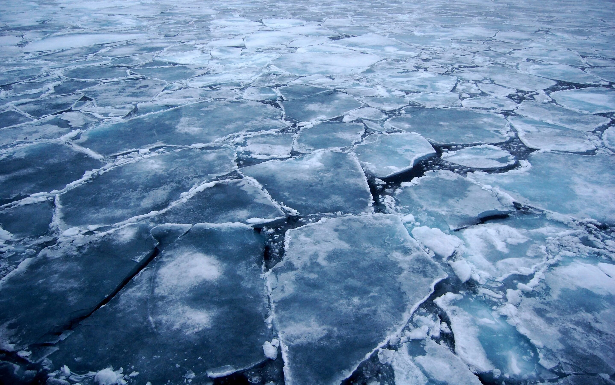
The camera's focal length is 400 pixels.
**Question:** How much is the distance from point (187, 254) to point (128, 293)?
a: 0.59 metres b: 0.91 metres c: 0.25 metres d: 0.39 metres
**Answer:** b

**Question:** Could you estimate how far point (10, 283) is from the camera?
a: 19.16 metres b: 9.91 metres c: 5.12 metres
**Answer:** c

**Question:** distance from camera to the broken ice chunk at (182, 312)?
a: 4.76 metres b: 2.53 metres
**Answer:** a

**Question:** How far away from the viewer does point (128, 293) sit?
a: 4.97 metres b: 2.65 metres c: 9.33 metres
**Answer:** a

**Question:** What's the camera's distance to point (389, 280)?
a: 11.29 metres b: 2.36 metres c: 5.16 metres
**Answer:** c

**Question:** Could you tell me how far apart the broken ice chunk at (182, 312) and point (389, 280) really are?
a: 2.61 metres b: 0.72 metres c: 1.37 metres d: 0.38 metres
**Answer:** a

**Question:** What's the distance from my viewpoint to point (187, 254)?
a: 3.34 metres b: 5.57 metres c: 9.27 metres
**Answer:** b

